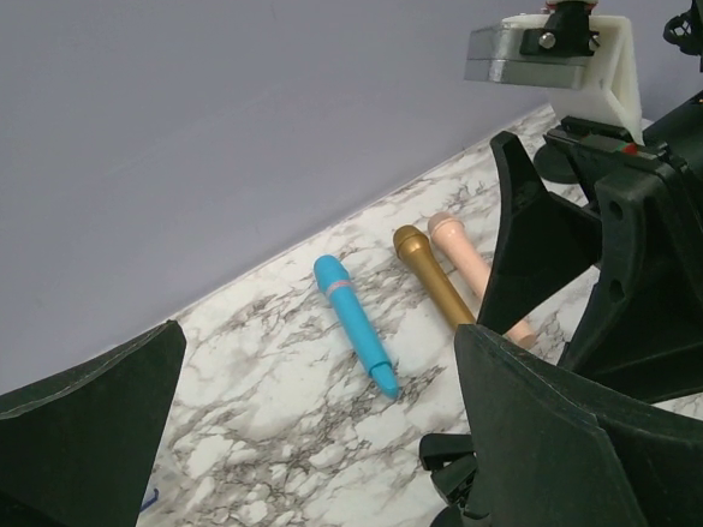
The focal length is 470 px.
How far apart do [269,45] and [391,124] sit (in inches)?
9.17

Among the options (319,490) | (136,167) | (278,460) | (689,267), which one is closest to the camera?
(689,267)

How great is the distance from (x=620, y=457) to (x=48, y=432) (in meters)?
0.091

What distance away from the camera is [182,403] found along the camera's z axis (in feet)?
1.949

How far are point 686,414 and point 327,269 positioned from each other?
43.1cm

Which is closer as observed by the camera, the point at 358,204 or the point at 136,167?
the point at 136,167

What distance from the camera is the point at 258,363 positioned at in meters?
0.614

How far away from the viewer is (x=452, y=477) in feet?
0.827

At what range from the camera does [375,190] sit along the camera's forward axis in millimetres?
803

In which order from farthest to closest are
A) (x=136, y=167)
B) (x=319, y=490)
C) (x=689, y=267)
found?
(x=136, y=167) → (x=319, y=490) → (x=689, y=267)

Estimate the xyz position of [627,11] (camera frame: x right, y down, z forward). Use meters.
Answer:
(0.442, -0.403, 0.767)

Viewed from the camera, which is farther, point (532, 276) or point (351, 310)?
point (351, 310)

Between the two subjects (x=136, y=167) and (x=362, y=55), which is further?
(x=362, y=55)

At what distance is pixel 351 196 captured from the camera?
783 mm

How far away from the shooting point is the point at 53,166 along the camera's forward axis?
540mm

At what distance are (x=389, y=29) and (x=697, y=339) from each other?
600mm

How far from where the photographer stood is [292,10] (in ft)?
1.925

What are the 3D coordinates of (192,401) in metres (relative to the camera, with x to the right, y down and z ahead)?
(-0.204, 0.178, 0.593)

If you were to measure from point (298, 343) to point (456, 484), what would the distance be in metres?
0.392

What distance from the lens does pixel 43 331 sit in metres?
0.634

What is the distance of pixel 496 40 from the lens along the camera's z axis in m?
0.192

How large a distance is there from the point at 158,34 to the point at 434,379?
0.500 meters

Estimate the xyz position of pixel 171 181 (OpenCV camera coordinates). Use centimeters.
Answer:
(-23.9, -10.8, 61.9)
